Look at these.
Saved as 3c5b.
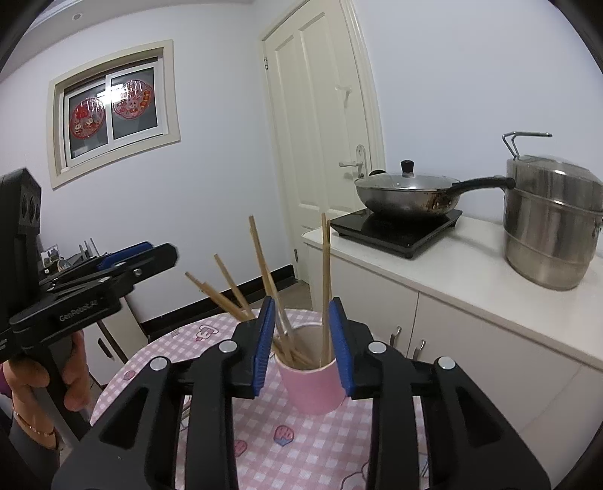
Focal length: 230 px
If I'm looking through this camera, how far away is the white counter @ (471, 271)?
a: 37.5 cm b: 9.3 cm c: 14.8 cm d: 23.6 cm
a: 37.5 cm
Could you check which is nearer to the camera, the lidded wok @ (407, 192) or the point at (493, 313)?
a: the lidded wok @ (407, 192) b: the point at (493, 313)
b: the point at (493, 313)
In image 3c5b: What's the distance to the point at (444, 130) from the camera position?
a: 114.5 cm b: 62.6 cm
b: 62.6 cm
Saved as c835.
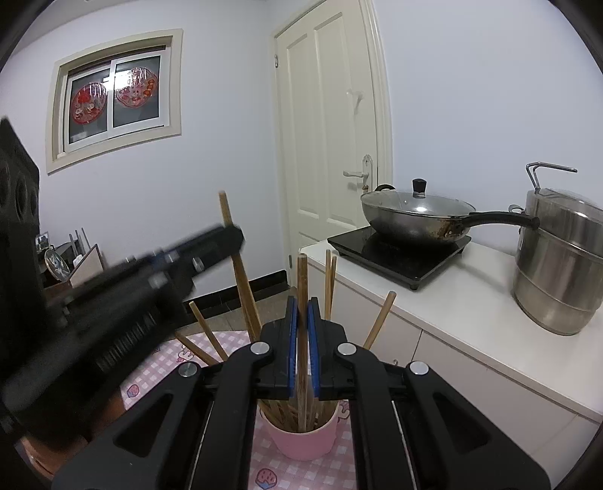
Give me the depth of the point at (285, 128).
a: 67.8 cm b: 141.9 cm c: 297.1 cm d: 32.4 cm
b: 141.9 cm
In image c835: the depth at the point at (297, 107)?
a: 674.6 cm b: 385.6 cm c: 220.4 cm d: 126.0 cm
d: 126.0 cm
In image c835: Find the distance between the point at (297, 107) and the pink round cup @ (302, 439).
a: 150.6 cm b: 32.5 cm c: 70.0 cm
a: 150.6 cm
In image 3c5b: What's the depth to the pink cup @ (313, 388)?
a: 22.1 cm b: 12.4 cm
a: 22.1 cm
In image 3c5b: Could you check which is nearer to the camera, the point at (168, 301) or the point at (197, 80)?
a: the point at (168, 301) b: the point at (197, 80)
b: the point at (197, 80)
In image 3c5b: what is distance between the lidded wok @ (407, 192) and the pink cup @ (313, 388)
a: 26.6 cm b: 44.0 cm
b: 44.0 cm
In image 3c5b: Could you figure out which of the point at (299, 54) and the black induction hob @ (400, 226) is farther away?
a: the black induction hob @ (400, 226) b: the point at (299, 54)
b: the point at (299, 54)
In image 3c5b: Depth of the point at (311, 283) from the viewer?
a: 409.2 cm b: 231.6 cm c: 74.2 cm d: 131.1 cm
c: 74.2 cm
